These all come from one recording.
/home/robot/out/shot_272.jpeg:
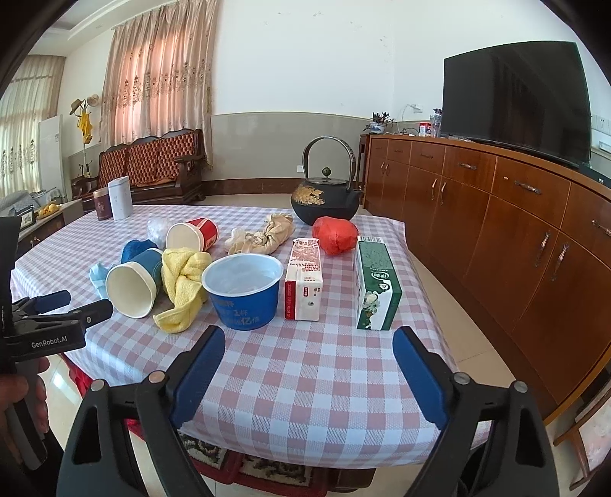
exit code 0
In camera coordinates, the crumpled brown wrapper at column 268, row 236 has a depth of 14.5 inches.
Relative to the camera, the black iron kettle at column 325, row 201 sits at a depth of 17.2 inches.
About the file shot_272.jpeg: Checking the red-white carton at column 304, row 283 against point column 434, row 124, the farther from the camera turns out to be point column 434, row 124.
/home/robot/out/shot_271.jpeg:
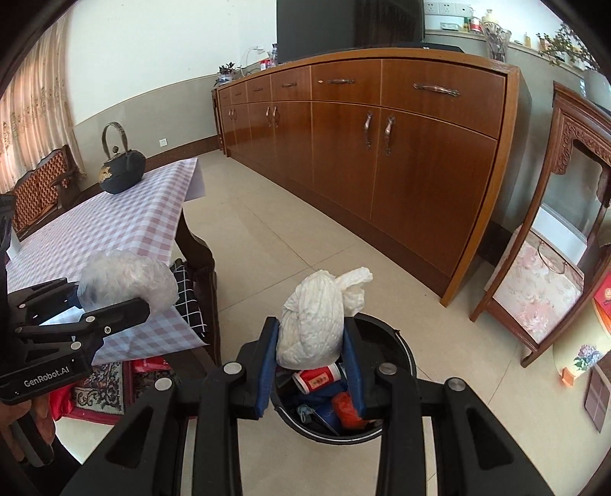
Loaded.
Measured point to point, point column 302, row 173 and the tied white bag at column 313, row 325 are 45.2 inches apart.
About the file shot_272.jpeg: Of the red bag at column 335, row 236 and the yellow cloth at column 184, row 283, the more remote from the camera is the red bag.
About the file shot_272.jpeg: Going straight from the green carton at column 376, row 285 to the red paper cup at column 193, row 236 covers 10.5 inches.
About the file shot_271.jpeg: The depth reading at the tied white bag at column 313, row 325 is 3.9 inches.
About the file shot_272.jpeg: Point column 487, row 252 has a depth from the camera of 30.8 inches.
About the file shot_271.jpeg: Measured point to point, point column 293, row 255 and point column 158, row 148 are 92.7 inches apart.
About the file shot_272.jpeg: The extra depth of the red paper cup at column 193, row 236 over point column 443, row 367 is 9.7 inches.
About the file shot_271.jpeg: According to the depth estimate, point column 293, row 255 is 36.3 inches from the camera.
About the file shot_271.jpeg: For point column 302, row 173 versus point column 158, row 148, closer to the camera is point column 302, row 173.
